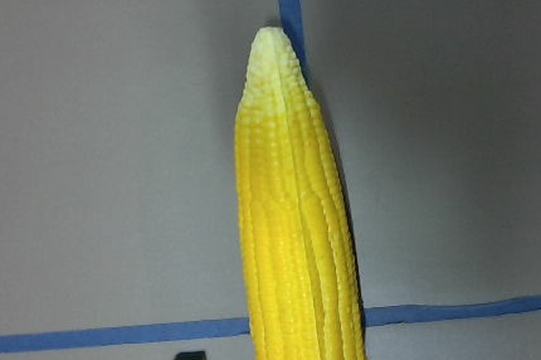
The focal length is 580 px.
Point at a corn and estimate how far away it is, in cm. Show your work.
Position in the image: (298, 264)
Edges: (240, 242), (348, 228)
Size in pixels = sqrt((348 - 240)^2 + (242 - 228)^2) = 109 px
Actual size ≈ 4.8 cm
Depth = focal length * actual size / size in pixels = 580 * 4.8 / 109 = 25.5 cm
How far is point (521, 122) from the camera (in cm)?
28.0
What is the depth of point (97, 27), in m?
0.276
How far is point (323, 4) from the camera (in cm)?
27.2
